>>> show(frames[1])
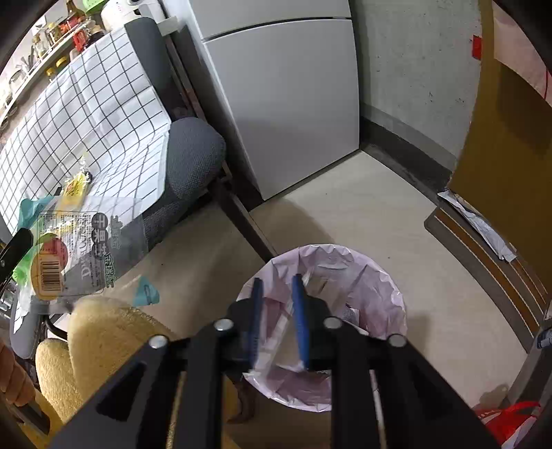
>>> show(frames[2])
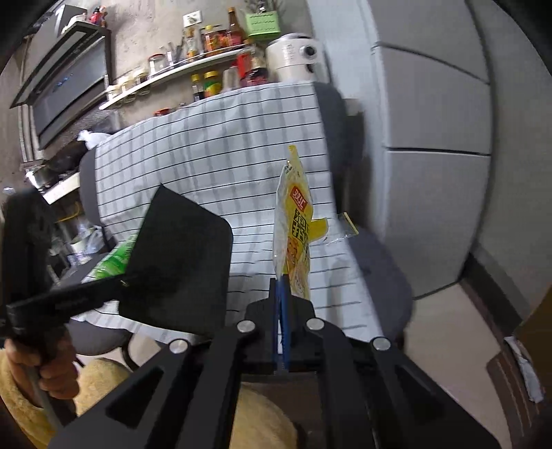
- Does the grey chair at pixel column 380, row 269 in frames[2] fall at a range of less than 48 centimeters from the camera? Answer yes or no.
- Yes.
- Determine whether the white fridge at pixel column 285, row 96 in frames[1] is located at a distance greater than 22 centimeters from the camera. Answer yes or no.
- Yes.
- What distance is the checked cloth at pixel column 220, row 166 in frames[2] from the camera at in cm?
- ~48.4 centimeters.
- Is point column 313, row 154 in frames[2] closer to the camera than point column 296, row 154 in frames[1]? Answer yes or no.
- Yes.
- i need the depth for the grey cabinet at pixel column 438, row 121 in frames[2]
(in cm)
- ~37.8 centimeters.
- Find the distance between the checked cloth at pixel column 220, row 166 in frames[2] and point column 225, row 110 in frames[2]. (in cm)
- ~14.4 centimeters.
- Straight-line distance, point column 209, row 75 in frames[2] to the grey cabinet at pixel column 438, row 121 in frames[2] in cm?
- ~87.9 centimeters.
